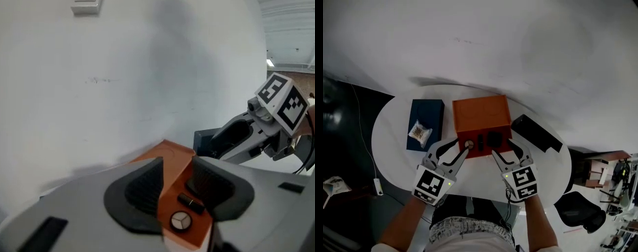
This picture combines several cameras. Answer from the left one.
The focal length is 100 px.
1. Say the depth of the spot at (201,24). Roughly is fine.
Looks like 321 millimeters.
2. At what distance from the camera does the spot at (258,132) appear? Roughly is fine.
I'd estimate 124 millimeters.
3. Which one's further back, the spot at (92,91) or the spot at (150,140)?
My answer is the spot at (150,140).
